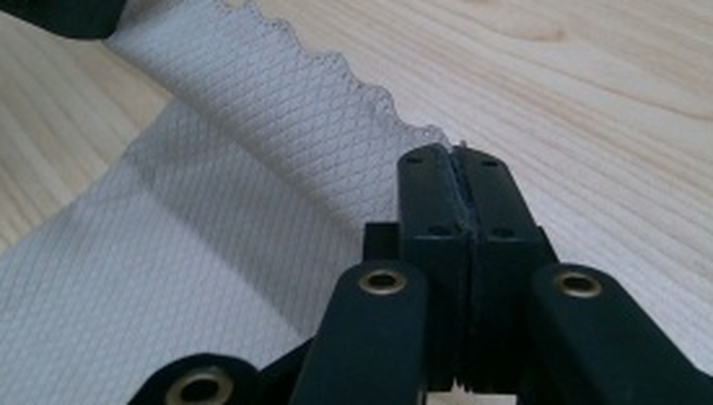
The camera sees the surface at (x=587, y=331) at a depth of 61 mm.
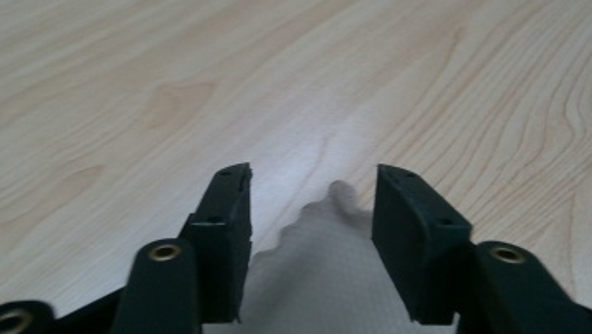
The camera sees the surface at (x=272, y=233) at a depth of 147 mm.
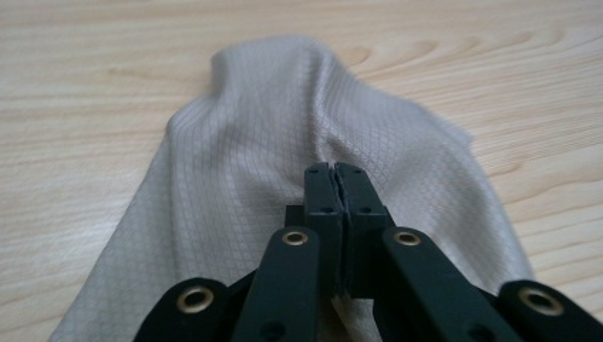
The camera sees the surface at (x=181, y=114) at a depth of 130 mm.
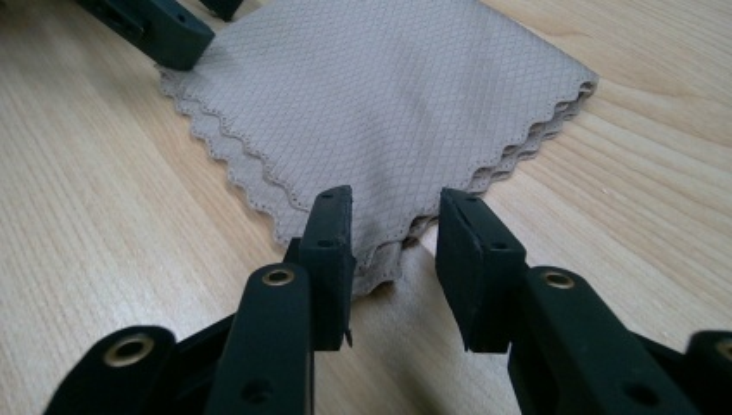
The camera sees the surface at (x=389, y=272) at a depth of 108 mm.
